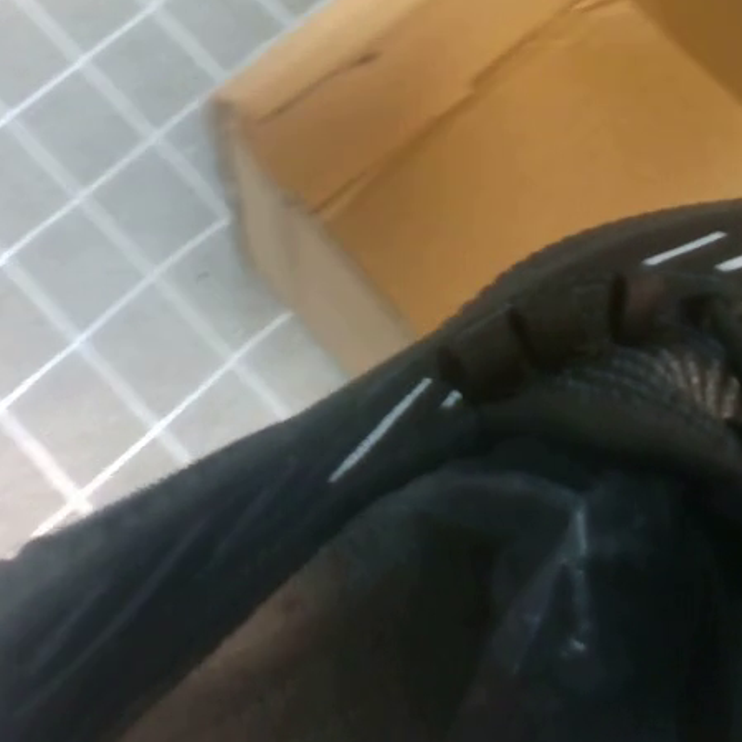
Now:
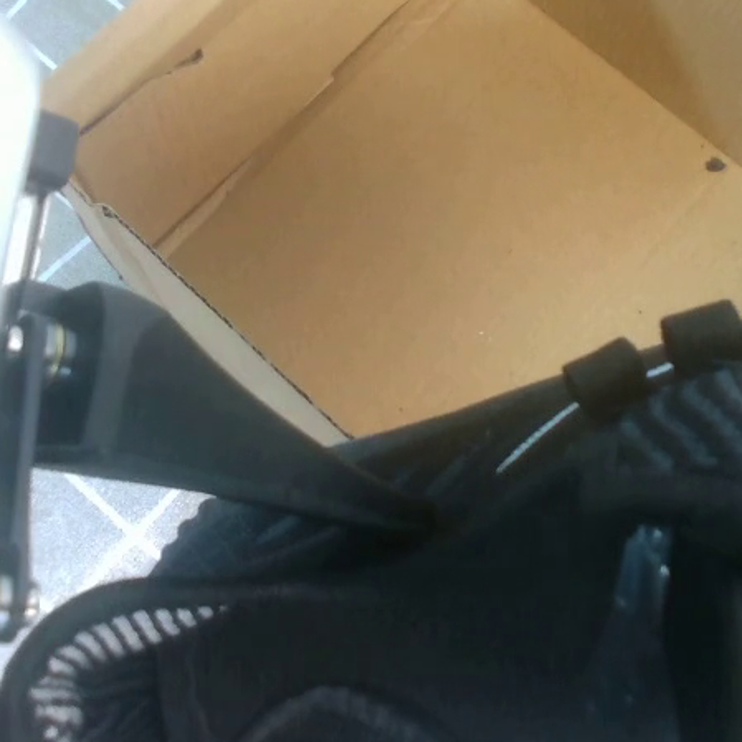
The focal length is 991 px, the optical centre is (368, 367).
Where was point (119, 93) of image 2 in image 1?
[303, 86]
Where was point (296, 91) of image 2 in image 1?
[437, 99]
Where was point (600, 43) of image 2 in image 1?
[734, 78]
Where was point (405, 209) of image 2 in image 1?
[530, 222]
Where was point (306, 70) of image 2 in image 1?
[450, 79]
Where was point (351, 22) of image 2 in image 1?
[498, 36]
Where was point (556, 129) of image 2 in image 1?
[683, 158]
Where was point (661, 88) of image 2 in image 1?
out of view
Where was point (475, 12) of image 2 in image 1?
[611, 37]
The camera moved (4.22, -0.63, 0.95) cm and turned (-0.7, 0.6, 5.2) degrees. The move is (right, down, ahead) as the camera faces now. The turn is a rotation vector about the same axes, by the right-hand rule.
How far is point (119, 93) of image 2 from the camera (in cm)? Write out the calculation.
In image 1: (303, 86)
Lens distortion: small
Corrected for the turn = (303, 86) rotated by (0.7, -0.6, -5.2) degrees = (266, 80)
Disparity in x = 266 − 119 = 147 px
Pixels from centre = 266 − 368 = -102 px
Depth = (focal length × move right − pixels from centre × move ahead) ÷ disparity = (991 × 4.22 − (-102) × 0.95) ÷ 147 = (4182.02 − (-96.9)) ÷ 147 = 4278.92 ÷ 147 = 29.1 cm
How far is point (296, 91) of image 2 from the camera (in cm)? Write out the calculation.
In image 1: (437, 99)
Lens distortion: small
Corrected for the turn = (437, 99) rotated by (0.7, -0.6, -5.2) degrees = (402, 81)
Disparity in x = 402 − 296 = 106 px
Pixels from centre = 402 − 368 = 34 px
Depth = (focal length × move right − pixels from centre × move ahead) ÷ disparity = (991 × 4.22 − 34 × 0.95) ÷ 106 = (4182.02 − 32.3) ÷ 106 = 4149.72 ÷ 106 = 39.1 cm
